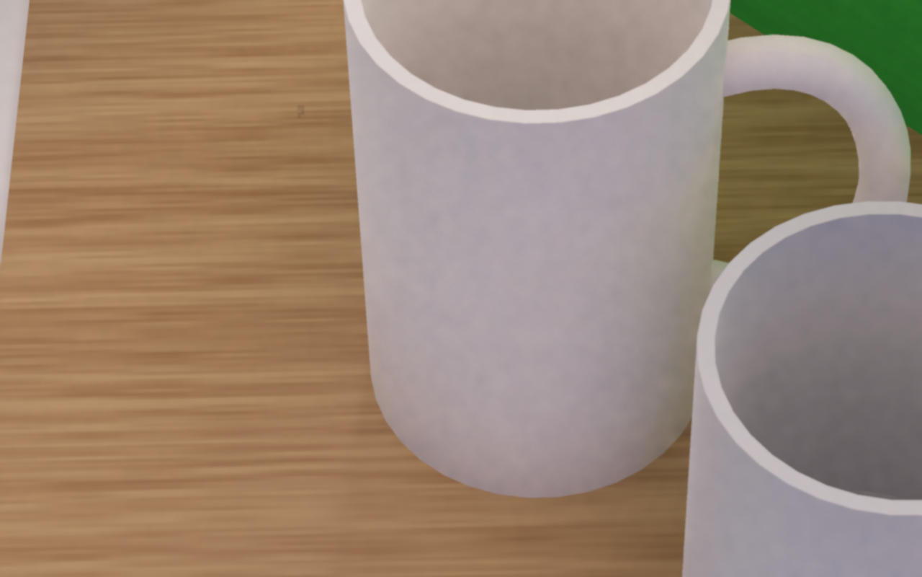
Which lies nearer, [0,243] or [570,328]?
[570,328]

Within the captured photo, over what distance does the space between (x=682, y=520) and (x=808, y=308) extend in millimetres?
69

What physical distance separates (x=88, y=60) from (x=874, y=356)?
212 millimetres

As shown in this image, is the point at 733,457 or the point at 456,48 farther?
the point at 456,48

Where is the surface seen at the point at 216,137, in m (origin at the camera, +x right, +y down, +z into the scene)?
(-0.054, -0.034, 0.681)

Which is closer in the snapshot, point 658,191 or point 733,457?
point 733,457

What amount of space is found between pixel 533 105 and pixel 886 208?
0.336 ft

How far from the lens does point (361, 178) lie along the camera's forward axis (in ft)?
1.90

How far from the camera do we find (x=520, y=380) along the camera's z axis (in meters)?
0.59

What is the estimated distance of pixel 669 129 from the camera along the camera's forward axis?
54.4cm

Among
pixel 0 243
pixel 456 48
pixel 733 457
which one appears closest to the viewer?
pixel 733 457

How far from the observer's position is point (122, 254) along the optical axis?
66.0 cm

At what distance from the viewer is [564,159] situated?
538mm

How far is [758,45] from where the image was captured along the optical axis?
0.56 metres

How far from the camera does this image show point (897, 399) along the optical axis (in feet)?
1.93

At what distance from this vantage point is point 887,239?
551 millimetres

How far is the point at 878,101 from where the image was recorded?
1.857ft

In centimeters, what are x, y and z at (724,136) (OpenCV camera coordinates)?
(5.9, -3.4, 67.7)

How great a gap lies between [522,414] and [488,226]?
5.6 cm

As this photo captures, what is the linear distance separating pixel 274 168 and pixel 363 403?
6.8 centimetres

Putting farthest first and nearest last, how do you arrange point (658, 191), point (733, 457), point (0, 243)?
point (0, 243) → point (658, 191) → point (733, 457)

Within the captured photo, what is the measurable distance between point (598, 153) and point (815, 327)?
0.197 feet

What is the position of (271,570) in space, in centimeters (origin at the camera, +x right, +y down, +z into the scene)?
(-3.8, 5.6, 60.7)
